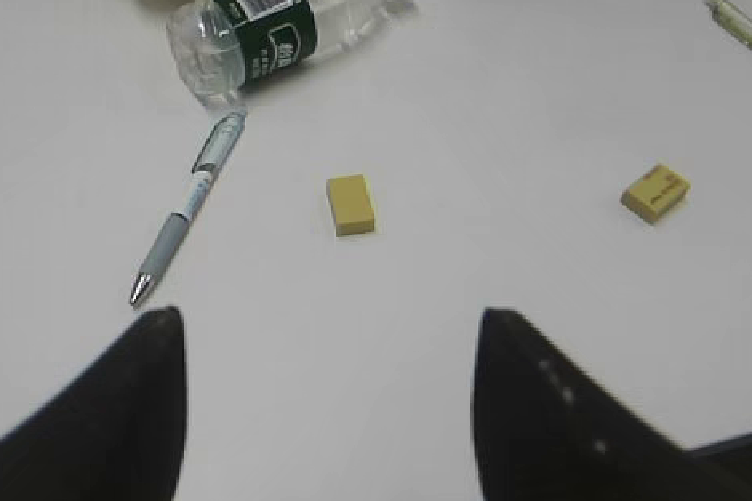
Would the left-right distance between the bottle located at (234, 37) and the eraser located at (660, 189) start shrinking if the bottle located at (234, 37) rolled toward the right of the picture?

yes

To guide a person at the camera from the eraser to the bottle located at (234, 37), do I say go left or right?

left

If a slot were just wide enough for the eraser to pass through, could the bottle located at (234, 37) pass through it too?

no

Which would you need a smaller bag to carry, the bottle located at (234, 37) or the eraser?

the eraser

